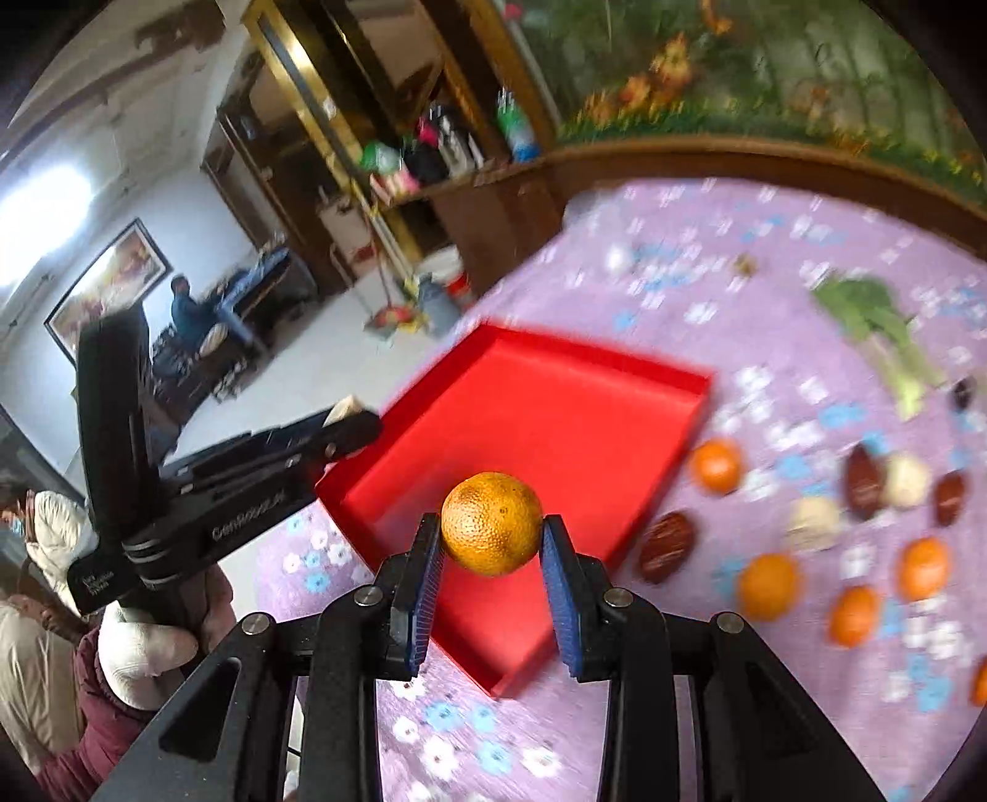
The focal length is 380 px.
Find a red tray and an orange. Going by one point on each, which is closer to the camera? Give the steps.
Red tray: pixel (591, 424), depth ≈ 27.0 cm
Orange: pixel (491, 513), depth ≈ 10.5 cm
Compare the depths: 10.5 < 27.0
Answer: orange
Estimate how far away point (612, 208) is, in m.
0.35
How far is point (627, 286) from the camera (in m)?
0.37
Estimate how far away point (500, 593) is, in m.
0.21
